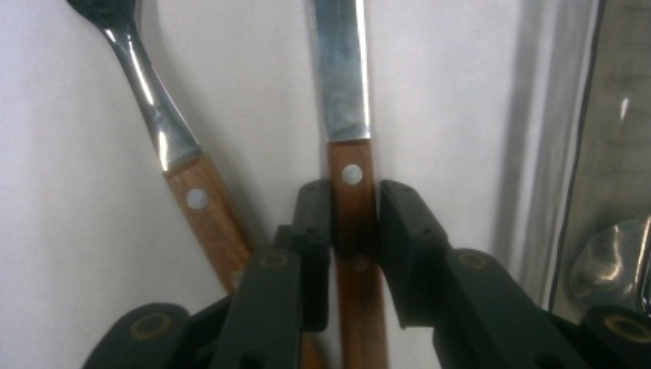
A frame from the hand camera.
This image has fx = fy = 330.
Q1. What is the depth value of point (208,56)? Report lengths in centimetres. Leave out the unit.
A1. 9.9

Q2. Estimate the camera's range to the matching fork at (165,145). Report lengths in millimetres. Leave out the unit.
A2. 101

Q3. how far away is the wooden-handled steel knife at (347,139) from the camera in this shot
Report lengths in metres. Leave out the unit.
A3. 0.087

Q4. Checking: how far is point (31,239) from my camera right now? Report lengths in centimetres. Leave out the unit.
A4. 10.4

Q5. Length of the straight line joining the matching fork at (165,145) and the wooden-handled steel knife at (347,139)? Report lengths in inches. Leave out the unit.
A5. 2.2

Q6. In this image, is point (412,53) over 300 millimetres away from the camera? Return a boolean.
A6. False

